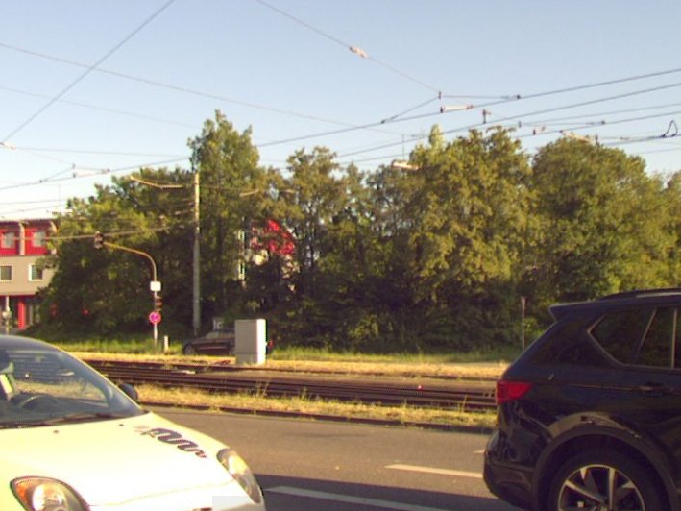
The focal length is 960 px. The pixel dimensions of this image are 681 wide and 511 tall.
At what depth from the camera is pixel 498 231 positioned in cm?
4836

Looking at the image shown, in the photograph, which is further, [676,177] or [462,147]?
[676,177]

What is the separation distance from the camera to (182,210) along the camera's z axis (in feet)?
215

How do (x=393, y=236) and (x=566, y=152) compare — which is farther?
(x=393, y=236)

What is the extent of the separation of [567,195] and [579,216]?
1.90m

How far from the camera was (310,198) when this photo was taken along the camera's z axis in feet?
186

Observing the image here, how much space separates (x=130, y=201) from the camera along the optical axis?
68655mm

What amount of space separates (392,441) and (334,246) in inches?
1926

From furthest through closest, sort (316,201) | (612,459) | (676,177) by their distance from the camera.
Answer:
(676,177) > (316,201) > (612,459)

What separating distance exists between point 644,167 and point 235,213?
84.2 feet

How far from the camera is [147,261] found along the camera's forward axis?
6470 cm

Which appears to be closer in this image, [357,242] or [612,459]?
[612,459]

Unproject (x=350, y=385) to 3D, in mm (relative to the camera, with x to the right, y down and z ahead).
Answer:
(272, 3381, 25404)

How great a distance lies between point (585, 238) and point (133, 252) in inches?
1242

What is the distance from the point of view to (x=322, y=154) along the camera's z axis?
187ft

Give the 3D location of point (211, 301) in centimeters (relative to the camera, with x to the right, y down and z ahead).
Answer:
(-842, 287, 6241)

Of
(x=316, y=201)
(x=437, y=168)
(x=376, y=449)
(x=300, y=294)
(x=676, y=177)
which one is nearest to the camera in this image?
(x=376, y=449)

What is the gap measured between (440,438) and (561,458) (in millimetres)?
6831

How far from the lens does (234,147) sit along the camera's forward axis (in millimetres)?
61775

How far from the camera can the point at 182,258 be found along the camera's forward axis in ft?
207

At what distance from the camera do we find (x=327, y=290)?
5197 cm

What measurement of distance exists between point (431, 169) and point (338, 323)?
33.0ft

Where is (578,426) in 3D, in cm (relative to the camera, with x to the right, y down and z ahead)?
(142, 99, 568)
